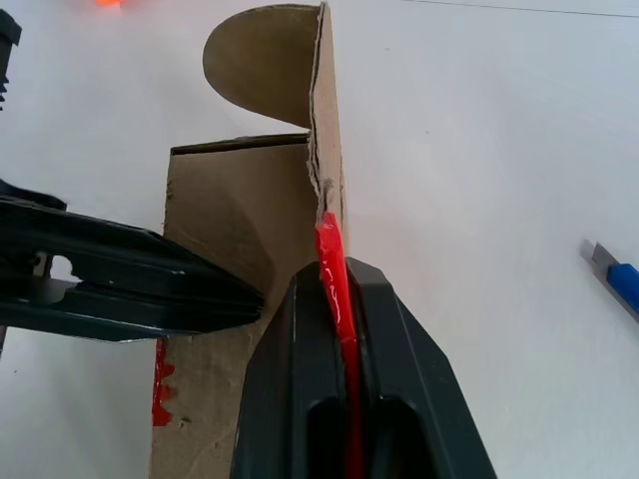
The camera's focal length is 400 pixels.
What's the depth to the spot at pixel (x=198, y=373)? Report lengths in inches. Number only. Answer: 4.2
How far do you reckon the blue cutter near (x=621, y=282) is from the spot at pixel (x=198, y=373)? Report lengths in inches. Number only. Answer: 7.6
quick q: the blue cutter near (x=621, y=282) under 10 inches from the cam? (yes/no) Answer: Yes
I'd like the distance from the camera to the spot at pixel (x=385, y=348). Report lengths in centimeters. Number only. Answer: 6.0
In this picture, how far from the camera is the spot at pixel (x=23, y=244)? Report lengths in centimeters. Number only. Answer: 9.8
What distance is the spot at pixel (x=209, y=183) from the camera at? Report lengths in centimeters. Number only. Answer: 12.4
